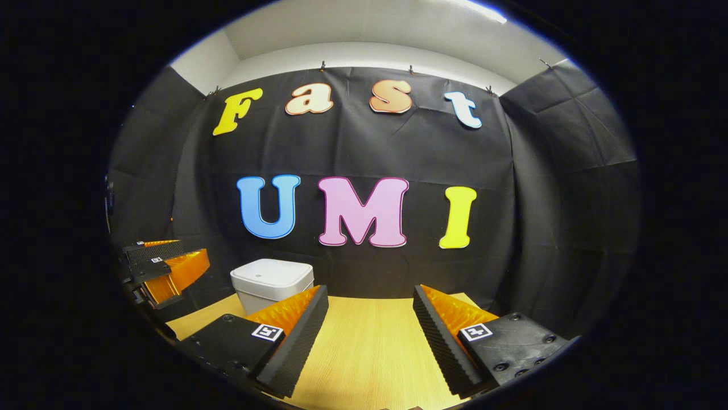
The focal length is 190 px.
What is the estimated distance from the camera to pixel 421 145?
0.69m

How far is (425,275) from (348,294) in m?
0.37

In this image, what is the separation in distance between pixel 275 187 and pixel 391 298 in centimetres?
77.2

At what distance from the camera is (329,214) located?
2.278 feet

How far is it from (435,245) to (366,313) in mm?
442

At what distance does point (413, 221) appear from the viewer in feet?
2.32

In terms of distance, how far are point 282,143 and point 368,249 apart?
0.62m

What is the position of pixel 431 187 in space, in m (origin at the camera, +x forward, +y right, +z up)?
(0.695, 0.266, 0.105)

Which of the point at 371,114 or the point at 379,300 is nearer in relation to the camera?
the point at 371,114

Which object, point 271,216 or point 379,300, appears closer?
point 271,216

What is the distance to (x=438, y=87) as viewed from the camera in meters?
0.70

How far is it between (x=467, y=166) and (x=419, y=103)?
40.2 centimetres

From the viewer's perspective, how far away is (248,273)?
1.266 ft

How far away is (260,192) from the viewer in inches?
26.32

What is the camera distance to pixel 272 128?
0.65 metres

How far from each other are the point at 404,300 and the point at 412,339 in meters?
0.30

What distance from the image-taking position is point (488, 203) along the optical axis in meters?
0.71

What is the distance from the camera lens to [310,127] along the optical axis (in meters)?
0.67

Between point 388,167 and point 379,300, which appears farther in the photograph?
point 379,300

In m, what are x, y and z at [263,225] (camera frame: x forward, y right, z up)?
(0.686, -0.443, -0.074)

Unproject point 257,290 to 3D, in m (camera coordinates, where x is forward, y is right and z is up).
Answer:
(0.348, -0.269, -0.224)
